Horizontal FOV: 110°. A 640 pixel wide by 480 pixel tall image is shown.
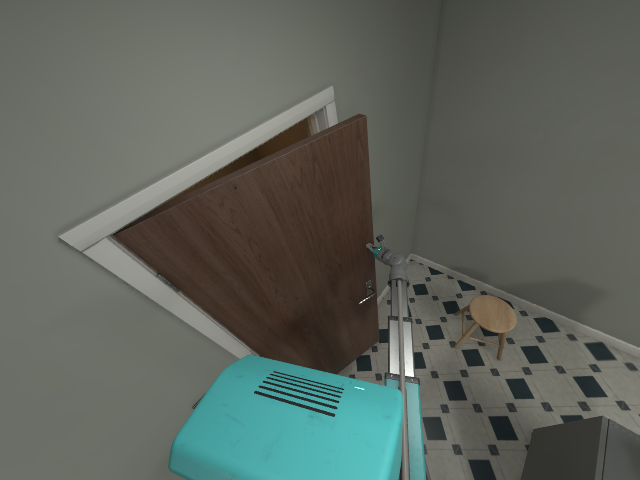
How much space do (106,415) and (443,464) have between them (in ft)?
6.404

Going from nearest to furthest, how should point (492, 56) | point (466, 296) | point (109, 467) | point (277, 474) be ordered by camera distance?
point (277, 474)
point (109, 467)
point (492, 56)
point (466, 296)

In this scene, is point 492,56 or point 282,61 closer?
point 282,61

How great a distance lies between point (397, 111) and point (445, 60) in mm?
450

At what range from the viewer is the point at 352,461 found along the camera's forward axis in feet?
0.595

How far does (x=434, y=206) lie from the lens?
6.598 ft

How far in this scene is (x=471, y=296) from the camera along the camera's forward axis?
222.9 centimetres

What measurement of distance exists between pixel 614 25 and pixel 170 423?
2.384m

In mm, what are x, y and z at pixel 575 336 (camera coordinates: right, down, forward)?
(2084, 787, 1837)

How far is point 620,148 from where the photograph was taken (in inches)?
43.32

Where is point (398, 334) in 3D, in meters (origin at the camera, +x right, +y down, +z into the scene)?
(0.247, 0.297, 0.708)

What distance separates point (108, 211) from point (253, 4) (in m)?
0.619

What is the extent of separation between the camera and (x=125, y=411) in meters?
0.730

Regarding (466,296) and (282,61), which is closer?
(282,61)

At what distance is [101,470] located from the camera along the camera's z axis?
74.5 centimetres

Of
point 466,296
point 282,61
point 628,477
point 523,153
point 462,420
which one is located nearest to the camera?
point 282,61

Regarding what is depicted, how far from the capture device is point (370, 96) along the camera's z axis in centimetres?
104.4

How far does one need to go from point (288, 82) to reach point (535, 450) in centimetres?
233.1

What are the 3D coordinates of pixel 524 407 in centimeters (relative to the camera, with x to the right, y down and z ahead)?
(146.8, 120.2, 161.7)

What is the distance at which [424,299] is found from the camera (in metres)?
2.307

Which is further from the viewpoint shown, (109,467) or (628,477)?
(628,477)

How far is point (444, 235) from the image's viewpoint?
214.5cm

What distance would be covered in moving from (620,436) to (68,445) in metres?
2.026
